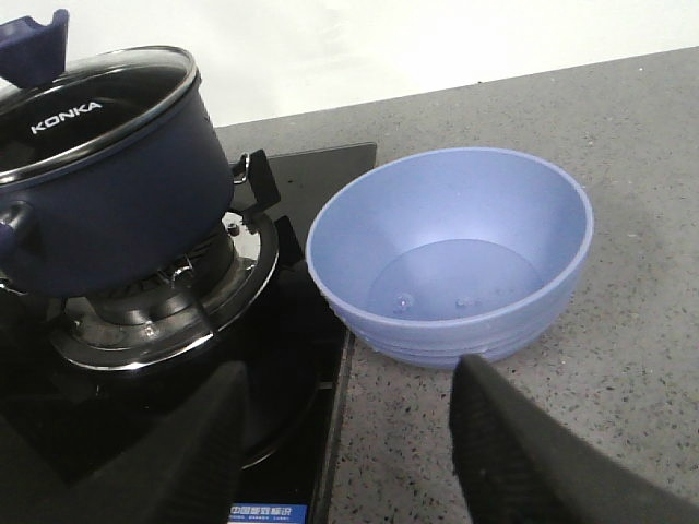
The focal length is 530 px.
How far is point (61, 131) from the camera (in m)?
0.280
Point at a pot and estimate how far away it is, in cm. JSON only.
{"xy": [117, 177], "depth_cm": 28.3}
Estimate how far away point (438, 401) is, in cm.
28.7
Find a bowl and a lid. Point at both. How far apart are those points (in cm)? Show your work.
Bowl: at (448, 255), depth ≈ 35.2 cm
Lid: at (55, 122), depth ≈ 28.5 cm
Offset across the image ≈ 23.1 cm
Depth offset = 35.2 − 28.5 = 6.7 cm
Straight-line distance = √(offset across the image² + depth offset²) = √(23.1² + 6.7²) = 24.1 cm
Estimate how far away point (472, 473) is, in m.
0.101
